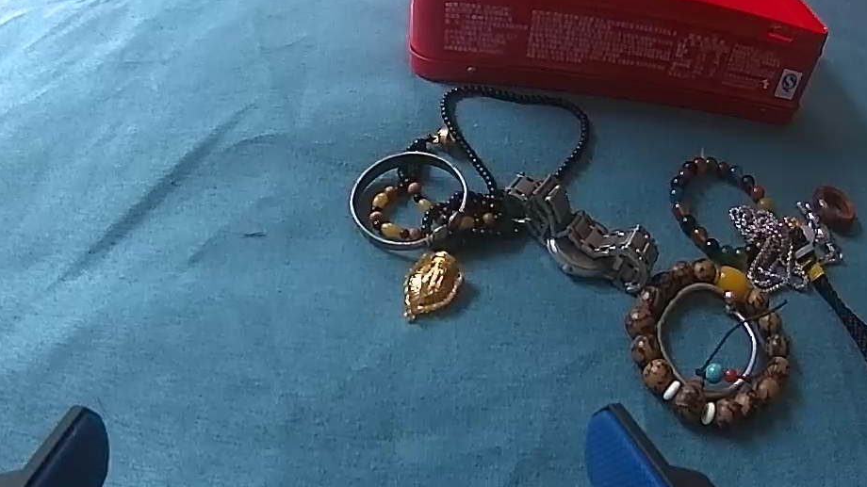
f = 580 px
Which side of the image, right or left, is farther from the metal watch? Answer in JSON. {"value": "left"}
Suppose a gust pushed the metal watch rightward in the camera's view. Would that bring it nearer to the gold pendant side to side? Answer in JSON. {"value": "no"}
